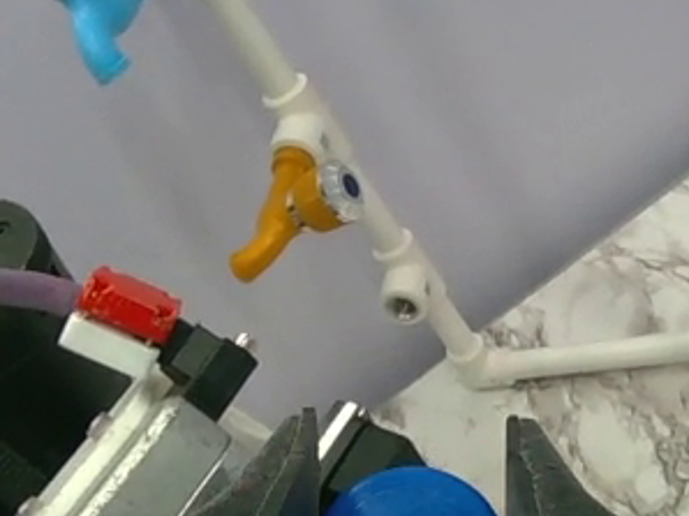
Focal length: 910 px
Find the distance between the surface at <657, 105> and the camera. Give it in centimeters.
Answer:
About 86.8 cm.
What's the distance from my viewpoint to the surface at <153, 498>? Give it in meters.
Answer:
About 0.166 m.
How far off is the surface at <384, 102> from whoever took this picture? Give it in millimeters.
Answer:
About 762 mm.
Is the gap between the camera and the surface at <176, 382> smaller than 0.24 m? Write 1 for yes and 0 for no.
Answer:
1
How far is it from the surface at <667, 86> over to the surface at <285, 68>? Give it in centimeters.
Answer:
About 43.4 cm.
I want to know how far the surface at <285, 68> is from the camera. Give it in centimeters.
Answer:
About 61.0 cm.
